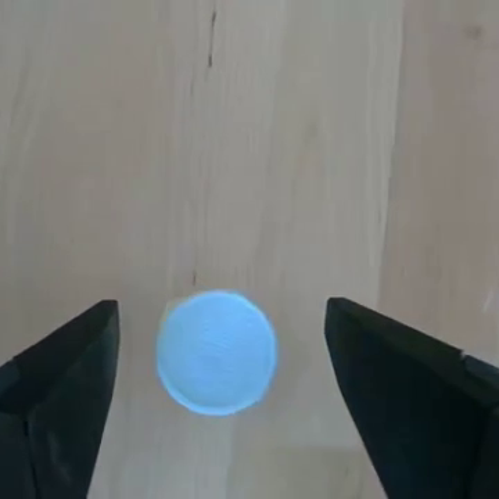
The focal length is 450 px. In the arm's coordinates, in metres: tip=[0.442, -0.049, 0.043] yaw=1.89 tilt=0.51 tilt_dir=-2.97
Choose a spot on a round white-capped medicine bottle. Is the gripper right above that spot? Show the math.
Round white-capped medicine bottle: at (216, 352)
Going straight down, the gripper lands at: (229, 319)
Offset right in the image: about -0.005 m
Offset up in the image: about -0.007 m
Image right, in the arm's axes = (cos(yaw), sin(yaw)) = (cos(1.89), sin(1.89)) = (-0.314, 0.949)
Image up, in the arm's axes = (-sin(yaw), cos(yaw)) = (-0.949, -0.314)
Move = offset right * image right + offset up * image up = -0.005 * (-0.314, 0.949) + (-0.007) * (-0.949, -0.314) = (0.008, -0.003) m
New position = tip + move = (0.442, -0.049) + (0.008, -0.003) = (0.450, -0.052) m
Length of the move = sqrt(0.008^2 + (-0.003)^2) = 0.009 m
Lined up (within 0.02 m)? 0.009 < 0.02, so yes
